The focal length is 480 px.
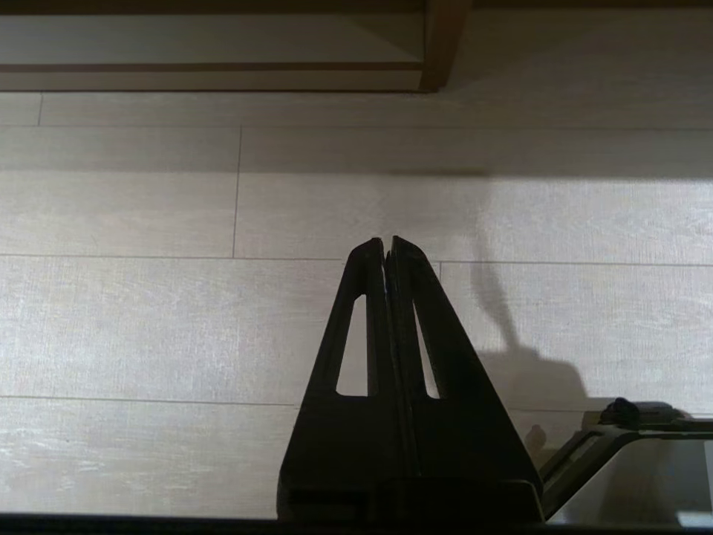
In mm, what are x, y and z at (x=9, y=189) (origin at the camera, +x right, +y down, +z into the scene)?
(-501, -113, 684)

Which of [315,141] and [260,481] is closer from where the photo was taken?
[260,481]

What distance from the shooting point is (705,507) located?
38.2cm

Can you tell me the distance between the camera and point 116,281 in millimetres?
661

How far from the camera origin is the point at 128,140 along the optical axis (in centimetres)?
69.4

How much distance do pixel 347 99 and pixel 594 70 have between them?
0.35 metres

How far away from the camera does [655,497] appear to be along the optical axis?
1.258 ft

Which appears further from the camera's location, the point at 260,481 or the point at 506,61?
the point at 506,61

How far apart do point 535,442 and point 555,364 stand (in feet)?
0.34

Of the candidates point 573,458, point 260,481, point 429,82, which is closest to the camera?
point 573,458

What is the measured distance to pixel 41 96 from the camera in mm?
704

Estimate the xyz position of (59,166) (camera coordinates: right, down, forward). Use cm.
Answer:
(-43.0, -14.7, 68.8)

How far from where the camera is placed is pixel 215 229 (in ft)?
2.20

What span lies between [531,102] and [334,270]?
0.37 m

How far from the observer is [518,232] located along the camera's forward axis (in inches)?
26.22

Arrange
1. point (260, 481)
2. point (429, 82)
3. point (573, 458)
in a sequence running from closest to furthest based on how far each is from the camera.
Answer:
point (573, 458) < point (260, 481) < point (429, 82)

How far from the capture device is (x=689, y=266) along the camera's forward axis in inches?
25.78

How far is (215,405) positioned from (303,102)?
1.436 feet

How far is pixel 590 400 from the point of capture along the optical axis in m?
0.63

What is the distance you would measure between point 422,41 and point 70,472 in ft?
2.38

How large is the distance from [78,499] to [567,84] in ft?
2.87

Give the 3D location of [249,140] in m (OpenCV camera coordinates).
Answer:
(-0.152, -0.183, 0.693)
